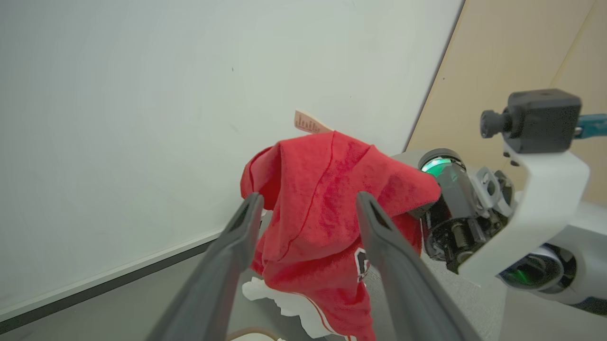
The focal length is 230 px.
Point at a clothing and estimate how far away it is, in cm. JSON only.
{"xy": [308, 174], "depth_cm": 16.4}
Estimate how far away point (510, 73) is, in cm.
103.7
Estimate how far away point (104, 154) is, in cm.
49.0
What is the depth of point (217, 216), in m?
0.79
